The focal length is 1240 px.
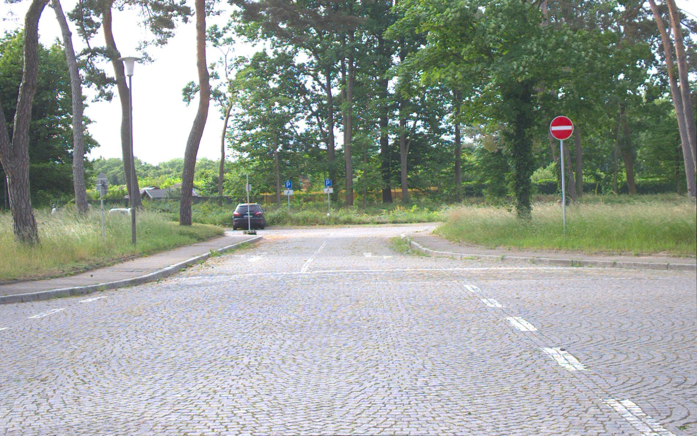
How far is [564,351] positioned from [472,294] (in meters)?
7.21

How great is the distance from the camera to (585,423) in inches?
324

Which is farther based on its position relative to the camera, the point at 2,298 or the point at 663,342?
the point at 2,298

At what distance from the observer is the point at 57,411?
916 cm

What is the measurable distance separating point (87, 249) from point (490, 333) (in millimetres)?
17573

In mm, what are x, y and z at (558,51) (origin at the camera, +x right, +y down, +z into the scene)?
(5577, -4215, 32644)

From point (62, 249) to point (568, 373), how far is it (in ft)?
64.1

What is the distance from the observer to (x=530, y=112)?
117ft

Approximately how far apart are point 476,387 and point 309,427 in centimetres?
198

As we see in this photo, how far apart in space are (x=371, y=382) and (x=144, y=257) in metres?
22.9

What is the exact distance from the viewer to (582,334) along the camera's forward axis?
13.1m

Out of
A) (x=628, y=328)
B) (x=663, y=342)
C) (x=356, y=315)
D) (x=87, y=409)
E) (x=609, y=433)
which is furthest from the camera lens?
(x=356, y=315)

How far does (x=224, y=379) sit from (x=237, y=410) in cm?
154

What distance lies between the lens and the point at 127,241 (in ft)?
111

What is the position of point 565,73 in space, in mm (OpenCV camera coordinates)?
(6271, -3984, 35551)

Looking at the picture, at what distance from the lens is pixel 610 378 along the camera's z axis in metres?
10.1

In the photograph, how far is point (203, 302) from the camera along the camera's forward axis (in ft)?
59.7

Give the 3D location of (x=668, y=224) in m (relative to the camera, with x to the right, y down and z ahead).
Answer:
(7.19, 0.23, 27.71)

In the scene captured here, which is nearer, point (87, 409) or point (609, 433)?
point (609, 433)

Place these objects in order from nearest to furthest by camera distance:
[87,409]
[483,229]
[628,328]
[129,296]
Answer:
[87,409] → [628,328] → [129,296] → [483,229]

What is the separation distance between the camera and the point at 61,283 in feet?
77.4

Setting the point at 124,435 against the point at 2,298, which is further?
the point at 2,298

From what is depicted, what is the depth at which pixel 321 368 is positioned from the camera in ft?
35.9
